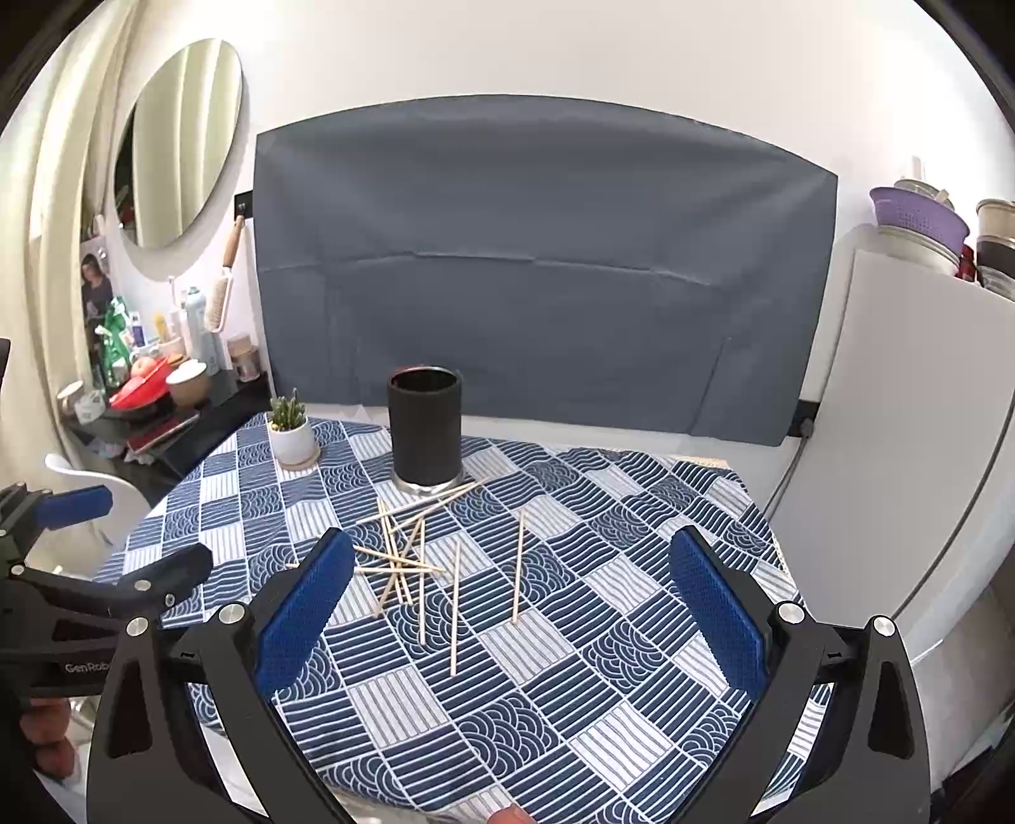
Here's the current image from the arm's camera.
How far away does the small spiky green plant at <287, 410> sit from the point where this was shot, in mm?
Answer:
Roughly 562 mm.
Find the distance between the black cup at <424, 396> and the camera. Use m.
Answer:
Roughly 0.498 m.
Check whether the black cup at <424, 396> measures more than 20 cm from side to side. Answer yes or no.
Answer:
No.
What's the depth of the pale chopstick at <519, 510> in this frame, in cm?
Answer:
Roughly 54.7 cm.
